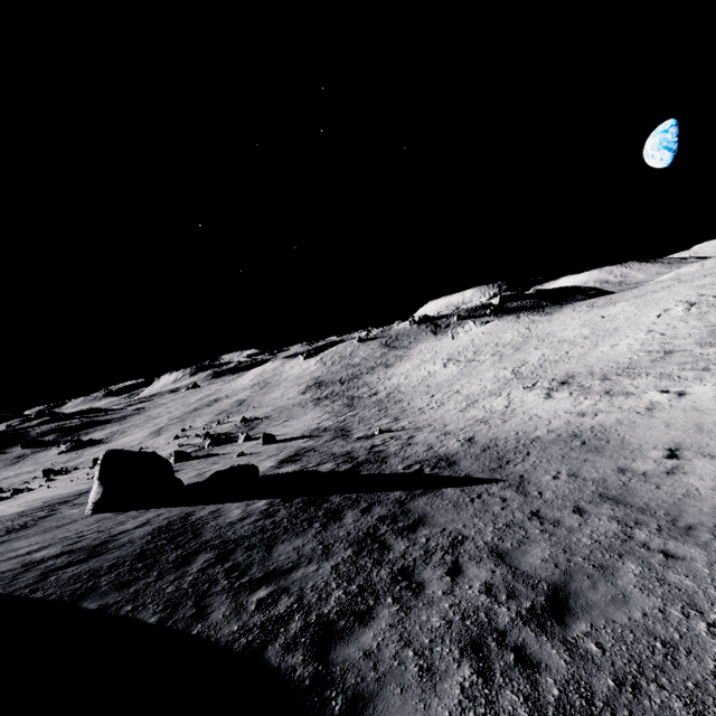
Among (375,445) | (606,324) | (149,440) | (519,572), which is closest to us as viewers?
(519,572)

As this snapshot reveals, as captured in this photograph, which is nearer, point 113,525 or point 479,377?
point 113,525

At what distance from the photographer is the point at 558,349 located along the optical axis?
132 feet

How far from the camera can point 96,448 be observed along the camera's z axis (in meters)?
76.9

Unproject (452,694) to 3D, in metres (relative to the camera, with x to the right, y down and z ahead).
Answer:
(1.25, 4.45, 4.74)

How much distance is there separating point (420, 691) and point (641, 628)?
139 inches

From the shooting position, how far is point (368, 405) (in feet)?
154

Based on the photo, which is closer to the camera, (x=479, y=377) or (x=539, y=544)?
(x=539, y=544)

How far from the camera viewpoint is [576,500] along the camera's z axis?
32.3 ft

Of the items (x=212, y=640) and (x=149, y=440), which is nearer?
(x=212, y=640)

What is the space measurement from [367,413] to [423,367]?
25850 millimetres

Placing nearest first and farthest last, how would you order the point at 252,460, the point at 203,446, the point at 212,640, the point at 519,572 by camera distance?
the point at 212,640, the point at 519,572, the point at 252,460, the point at 203,446

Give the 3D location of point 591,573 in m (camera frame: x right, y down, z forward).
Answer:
(4.44, 4.10, 6.81)

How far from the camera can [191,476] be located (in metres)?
22.2

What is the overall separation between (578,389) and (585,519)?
1811 cm

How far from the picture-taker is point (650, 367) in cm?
2347

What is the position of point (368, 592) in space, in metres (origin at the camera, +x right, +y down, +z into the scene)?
(0.21, 4.65, 7.11)

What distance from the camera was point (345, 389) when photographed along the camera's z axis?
219 ft

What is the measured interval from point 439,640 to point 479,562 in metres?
2.38

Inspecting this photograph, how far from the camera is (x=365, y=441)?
23.5 metres

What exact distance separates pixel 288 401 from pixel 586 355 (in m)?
51.8

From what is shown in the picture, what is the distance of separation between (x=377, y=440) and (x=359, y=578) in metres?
15.7

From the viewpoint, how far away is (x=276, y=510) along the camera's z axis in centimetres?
1219
